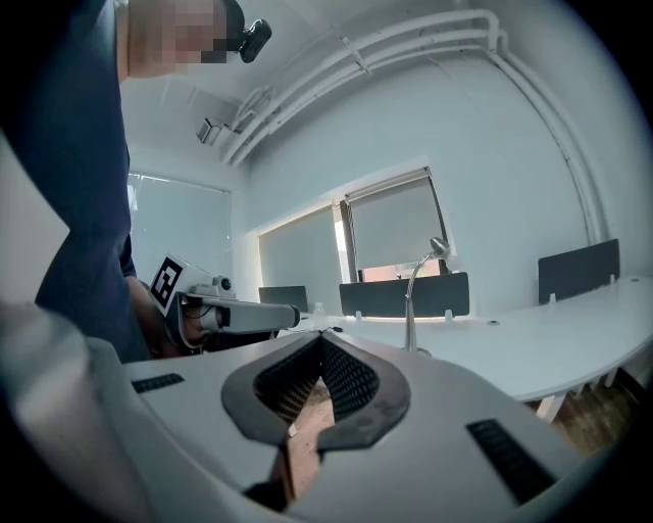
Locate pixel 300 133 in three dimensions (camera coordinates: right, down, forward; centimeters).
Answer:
(-28.7, -144.1, 146.9)

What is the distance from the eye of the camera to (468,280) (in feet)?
2.062

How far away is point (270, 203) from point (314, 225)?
2.107 ft

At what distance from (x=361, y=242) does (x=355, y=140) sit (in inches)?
34.31

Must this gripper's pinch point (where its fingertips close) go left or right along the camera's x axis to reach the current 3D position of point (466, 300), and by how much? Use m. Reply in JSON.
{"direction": "right", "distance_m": 0.751}

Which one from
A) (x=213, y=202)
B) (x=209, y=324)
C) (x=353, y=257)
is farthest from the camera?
(x=213, y=202)

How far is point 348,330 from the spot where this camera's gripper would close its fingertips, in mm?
831

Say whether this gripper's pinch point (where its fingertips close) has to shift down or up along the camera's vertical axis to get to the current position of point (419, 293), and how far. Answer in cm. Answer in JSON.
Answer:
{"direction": "down", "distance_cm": 14.4}

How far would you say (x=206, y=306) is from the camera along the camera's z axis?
13.6cm

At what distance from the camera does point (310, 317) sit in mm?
1212

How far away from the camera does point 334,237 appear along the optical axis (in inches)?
54.57

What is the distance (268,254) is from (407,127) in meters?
1.984

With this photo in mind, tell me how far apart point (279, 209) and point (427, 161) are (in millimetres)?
1436

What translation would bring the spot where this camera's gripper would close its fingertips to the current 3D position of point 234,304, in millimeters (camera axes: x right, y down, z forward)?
(-83, -8, 29)

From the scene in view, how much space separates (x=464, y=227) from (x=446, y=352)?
683mm

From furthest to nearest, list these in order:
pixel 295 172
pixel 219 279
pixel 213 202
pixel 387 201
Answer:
pixel 213 202, pixel 295 172, pixel 387 201, pixel 219 279

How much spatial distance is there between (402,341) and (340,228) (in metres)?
1.090

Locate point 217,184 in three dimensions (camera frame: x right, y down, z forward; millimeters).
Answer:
(-1462, -1013, 1725)

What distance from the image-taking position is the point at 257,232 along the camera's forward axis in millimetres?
2028

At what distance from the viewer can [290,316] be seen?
14.5 centimetres

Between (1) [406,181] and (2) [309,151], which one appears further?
(2) [309,151]

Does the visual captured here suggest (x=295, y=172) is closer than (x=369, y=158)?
No

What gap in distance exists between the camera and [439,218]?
93.4cm

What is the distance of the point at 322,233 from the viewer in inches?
57.50

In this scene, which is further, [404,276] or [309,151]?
[309,151]

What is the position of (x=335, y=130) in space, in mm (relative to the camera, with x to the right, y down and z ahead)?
(91, -1213, 1203)

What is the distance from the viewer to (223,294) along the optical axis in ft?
0.626
